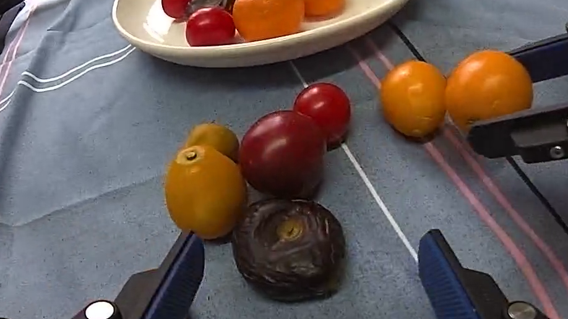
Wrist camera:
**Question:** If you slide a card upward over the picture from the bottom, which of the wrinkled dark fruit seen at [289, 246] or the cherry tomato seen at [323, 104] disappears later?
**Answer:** The cherry tomato.

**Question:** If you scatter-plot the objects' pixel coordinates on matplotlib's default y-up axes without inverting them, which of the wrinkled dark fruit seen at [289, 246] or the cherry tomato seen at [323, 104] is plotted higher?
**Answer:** The wrinkled dark fruit.

